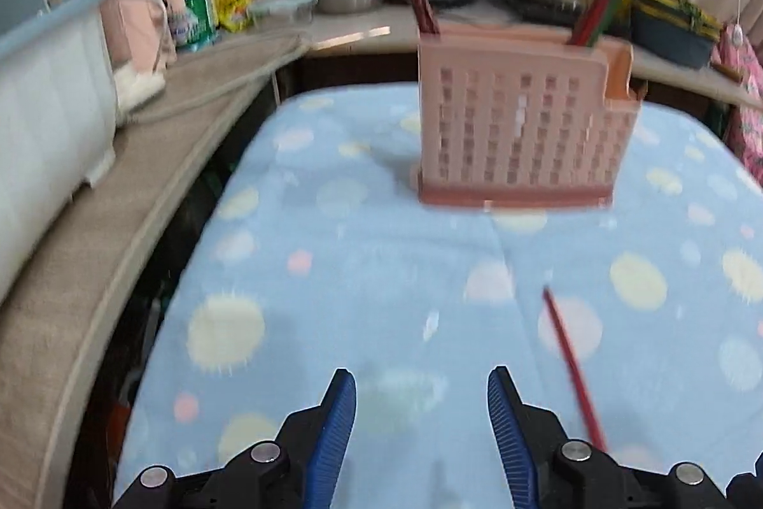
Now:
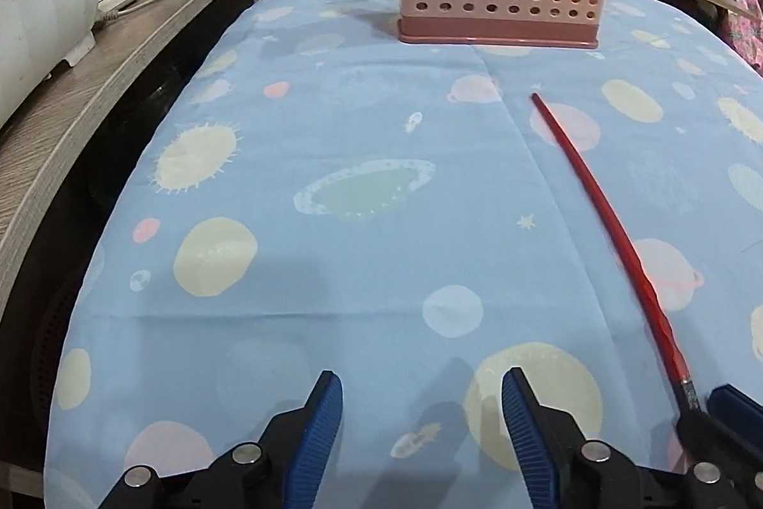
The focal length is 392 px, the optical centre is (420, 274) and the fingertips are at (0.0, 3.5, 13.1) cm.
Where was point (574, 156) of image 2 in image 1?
[575, 367]
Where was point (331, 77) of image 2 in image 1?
[352, 254]
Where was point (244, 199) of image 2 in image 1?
[275, 397]
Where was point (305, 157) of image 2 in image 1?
[329, 356]
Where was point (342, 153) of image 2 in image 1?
[363, 357]
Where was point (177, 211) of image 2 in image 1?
[214, 395]
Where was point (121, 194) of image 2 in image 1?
[153, 353]
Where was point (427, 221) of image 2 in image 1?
[438, 441]
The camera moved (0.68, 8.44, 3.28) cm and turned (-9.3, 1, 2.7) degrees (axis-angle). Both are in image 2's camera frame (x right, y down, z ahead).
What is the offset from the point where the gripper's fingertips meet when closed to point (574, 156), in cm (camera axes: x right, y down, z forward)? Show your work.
Same point in image 1: (575, 367)
Lens distortion: too large to triangulate
Depth by eye ≈ 20.7 cm
Right of the camera ≈ 8.9 cm
Down from the camera ≈ -6.8 cm
From the fingertips = (right, down, depth) − fingertips = (8.9, -6.8, 20.7) − (0.0, 3.5, 13.1) = (8.9, -10.3, 7.6) cm
Would closing now pinch that exact spot? no
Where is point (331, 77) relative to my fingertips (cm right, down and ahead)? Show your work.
Same point in image 1: (352, 254)
Lens distortion: too large to triangulate
Depth by eye ≈ 26.0 cm
Right of the camera ≈ -6.6 cm
Down from the camera ≈ -14.6 cm
From the fingertips = (right, down, depth) − fingertips = (-6.6, -14.6, 26.0) − (0.0, 3.5, 13.1) = (-6.6, -18.1, 12.9) cm
Would closing now pinch that exact spot? no
